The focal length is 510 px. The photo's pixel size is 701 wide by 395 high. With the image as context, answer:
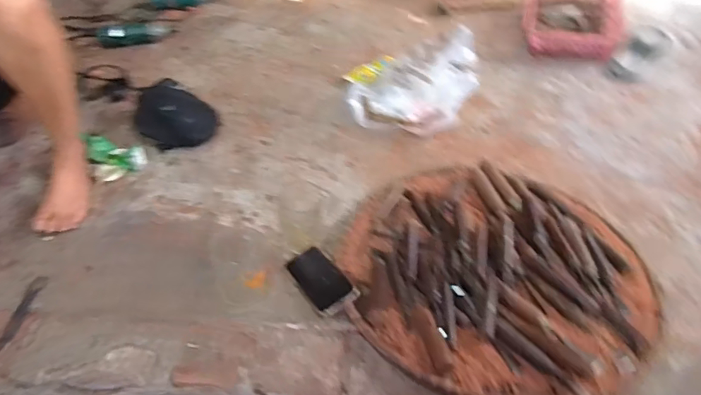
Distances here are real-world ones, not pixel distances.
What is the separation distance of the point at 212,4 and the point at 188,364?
1.138m

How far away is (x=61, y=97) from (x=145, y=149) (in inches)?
9.06

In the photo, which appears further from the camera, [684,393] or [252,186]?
[252,186]

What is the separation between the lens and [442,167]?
107.3 centimetres

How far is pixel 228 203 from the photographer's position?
97.6 centimetres

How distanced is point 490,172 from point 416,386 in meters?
0.488

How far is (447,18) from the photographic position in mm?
1511

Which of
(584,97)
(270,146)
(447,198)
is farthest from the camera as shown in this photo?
(584,97)

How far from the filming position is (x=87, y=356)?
730 millimetres

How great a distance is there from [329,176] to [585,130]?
60.7 centimetres

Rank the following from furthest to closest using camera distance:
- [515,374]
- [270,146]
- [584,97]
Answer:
[584,97] → [270,146] → [515,374]

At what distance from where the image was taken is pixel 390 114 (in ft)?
3.769

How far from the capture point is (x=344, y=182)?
1033 millimetres

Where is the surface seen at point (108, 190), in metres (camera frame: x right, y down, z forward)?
(-0.484, -0.014, 0.978)

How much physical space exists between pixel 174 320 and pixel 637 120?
1.083m

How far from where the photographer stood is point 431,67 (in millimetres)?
1208

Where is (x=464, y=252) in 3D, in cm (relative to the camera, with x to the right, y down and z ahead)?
(18.9, 9.2, 86.8)

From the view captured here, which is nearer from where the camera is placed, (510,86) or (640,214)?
(640,214)

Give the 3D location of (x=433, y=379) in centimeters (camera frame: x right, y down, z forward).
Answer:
(11.1, 24.8, 71.0)

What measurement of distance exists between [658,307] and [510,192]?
307 mm

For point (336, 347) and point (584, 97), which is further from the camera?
point (584, 97)

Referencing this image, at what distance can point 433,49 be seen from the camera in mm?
1203

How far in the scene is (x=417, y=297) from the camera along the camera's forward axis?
0.816 meters
